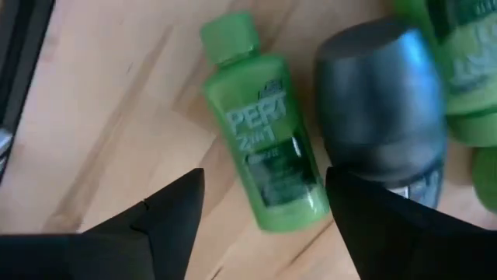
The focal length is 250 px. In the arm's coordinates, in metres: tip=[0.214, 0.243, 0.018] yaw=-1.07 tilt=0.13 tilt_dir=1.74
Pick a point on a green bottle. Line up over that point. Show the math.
Green bottle: at (249, 89)
Going straight down, the gripper lands at: (272, 183)
Error right in the picture ≈ -0.010 m
Error up in the picture ≈ 0.041 m
Picture right, in the arm's axes = (cos(yaw), sin(yaw)) = (cos(-1.07), sin(-1.07)) = (0.480, -0.877)
Picture up, in the arm's axes = (-sin(yaw), cos(yaw)) = (0.877, 0.480)
Move = error right * picture right + error up * picture up = -0.010 * (0.480, -0.877) + 0.041 * (0.877, 0.480) = (0.031, 0.028) m
New position = tip + move = (0.214, 0.243) + (0.031, 0.028) = (0.245, 0.271) m
Length of the move = sqrt(0.031^2 + 0.028^2) = 0.042 m
Lined up before moving (within 0.02 m)? 0.042 >= 0.02, so no
